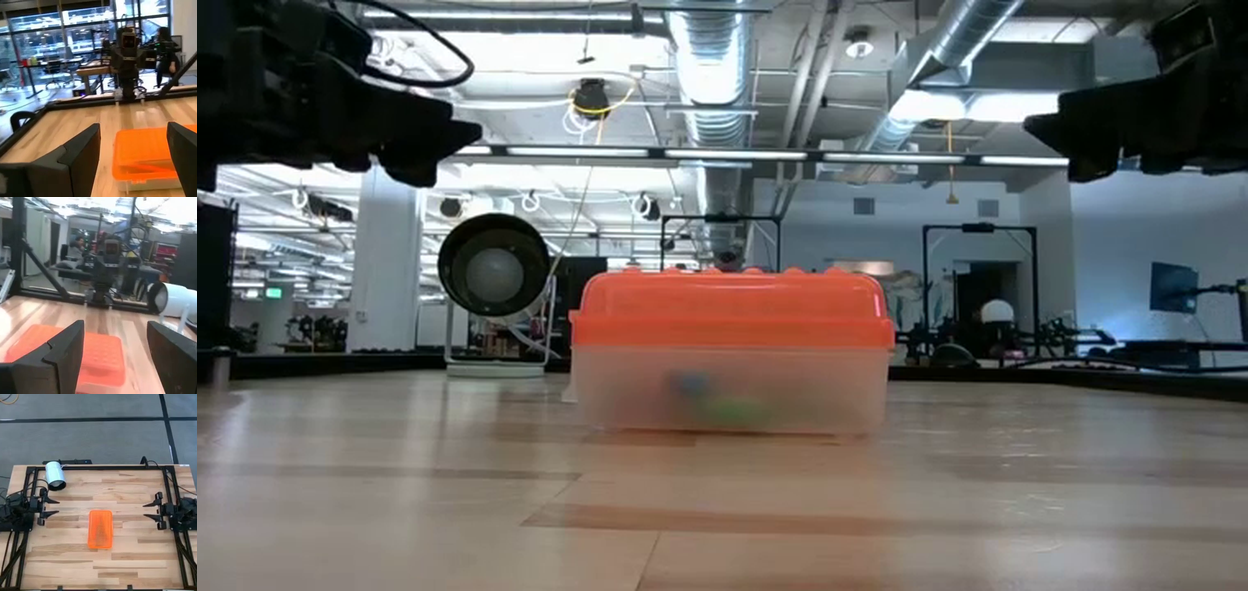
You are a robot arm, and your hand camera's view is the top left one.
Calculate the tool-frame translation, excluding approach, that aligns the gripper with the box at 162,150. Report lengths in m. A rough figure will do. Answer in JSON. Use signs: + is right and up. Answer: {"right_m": 0.07, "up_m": -0.14}
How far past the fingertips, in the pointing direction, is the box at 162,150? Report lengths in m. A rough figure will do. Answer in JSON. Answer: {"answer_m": 0.17}
